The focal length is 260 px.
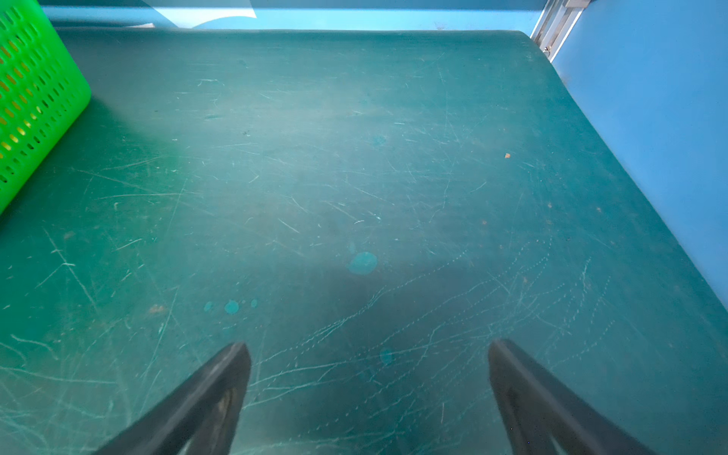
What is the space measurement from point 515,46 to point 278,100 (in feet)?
1.083

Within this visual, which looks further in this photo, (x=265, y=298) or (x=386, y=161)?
(x=386, y=161)

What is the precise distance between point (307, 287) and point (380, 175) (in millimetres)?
109

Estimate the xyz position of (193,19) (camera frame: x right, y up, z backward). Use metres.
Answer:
(-0.226, 0.251, -0.341)

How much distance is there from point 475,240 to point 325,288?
0.392ft

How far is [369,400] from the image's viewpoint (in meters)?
0.142

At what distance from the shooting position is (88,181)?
20.7 cm

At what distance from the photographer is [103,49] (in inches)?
12.15

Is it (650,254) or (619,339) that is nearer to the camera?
(619,339)

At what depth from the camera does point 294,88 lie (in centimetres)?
28.4

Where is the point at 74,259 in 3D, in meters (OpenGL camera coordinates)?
(-0.197, -0.025, -0.175)

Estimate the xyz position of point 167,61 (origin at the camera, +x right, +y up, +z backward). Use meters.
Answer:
(-0.230, 0.175, -0.301)

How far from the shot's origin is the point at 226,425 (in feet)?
0.273

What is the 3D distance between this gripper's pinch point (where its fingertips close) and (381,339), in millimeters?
67

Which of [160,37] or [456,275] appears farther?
[160,37]

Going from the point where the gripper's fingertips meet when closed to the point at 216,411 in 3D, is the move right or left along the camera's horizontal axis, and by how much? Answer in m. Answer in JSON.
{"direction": "left", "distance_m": 0.046}

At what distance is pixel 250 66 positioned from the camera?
0.992ft

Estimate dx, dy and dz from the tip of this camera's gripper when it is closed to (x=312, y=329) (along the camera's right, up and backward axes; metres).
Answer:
(-0.032, -0.013, -0.065)

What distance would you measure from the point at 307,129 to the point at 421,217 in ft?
0.450

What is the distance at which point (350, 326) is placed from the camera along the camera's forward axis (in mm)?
162

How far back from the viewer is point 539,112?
0.284 metres

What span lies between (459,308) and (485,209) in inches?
3.39

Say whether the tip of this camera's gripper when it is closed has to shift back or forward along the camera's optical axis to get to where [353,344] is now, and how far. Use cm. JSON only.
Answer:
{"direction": "forward", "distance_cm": 6.1}

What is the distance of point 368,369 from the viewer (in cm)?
15.0

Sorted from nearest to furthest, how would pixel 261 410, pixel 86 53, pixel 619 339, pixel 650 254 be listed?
pixel 261 410 → pixel 619 339 → pixel 650 254 → pixel 86 53

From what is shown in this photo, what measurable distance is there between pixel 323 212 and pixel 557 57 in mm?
387

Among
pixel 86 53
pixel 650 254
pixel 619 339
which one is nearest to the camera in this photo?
pixel 619 339
